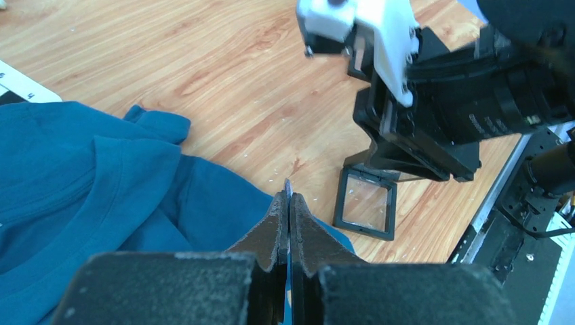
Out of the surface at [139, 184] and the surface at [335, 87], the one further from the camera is the surface at [335, 87].
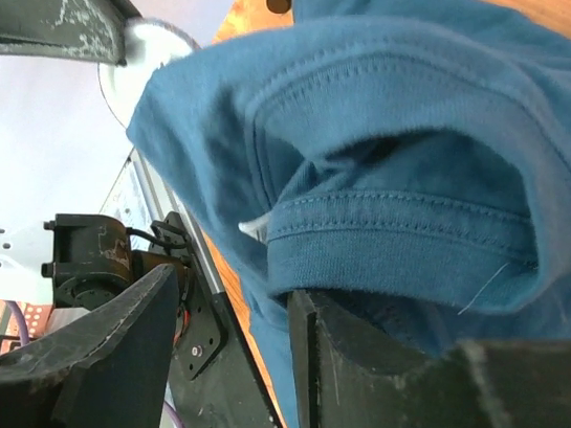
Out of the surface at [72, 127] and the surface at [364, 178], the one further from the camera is the surface at [72, 127].
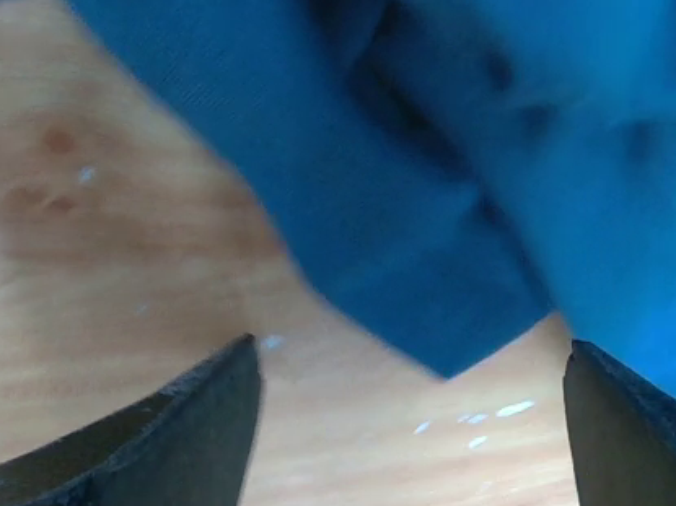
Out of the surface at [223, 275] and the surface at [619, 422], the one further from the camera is the surface at [223, 275].
